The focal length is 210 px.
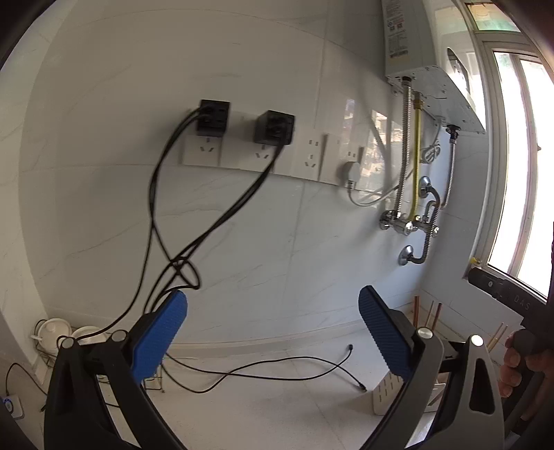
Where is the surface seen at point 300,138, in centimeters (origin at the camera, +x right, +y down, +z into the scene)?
(4.2, -15.3, 32.4)

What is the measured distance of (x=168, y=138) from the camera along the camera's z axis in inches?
10.52

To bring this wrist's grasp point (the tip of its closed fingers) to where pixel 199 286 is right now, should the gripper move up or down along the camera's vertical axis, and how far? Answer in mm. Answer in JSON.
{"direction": "down", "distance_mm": 61}

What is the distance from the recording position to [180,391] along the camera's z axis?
302 millimetres

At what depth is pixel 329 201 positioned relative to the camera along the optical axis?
1.282ft

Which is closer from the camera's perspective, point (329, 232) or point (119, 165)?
point (119, 165)

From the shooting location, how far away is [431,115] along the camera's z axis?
405 mm

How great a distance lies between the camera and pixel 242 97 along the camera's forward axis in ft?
0.917

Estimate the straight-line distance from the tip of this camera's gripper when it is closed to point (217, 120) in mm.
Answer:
198

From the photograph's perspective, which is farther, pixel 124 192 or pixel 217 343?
pixel 217 343

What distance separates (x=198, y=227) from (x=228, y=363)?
1.025 feet

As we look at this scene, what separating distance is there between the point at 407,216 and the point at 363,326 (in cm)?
35.2

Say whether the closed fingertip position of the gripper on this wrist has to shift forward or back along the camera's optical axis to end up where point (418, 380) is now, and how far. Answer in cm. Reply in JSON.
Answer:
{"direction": "back", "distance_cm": 8.9}

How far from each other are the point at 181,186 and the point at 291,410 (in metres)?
0.450

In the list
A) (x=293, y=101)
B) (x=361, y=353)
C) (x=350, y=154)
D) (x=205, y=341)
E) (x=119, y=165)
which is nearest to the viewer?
(x=119, y=165)

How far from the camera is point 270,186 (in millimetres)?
345

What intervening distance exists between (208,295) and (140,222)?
18.1 cm

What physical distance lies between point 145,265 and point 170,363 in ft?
0.775

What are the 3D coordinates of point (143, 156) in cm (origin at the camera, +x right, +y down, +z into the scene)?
(-19.7, -11.3, 26.2)

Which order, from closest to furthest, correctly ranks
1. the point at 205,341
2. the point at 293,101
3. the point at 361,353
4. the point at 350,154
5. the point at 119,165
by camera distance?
the point at 119,165 < the point at 293,101 < the point at 350,154 < the point at 205,341 < the point at 361,353

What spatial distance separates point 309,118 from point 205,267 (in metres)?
0.314

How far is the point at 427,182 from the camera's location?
464mm

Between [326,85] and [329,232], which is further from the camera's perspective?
[329,232]

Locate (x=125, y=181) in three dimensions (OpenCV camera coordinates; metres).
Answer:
(-0.229, -0.077, 0.264)

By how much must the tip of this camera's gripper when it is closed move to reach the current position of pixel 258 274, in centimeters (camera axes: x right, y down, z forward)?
(-2.8, 4.5, 26.2)

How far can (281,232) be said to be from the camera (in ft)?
1.244

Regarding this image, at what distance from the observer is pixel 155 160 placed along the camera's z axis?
27.1cm
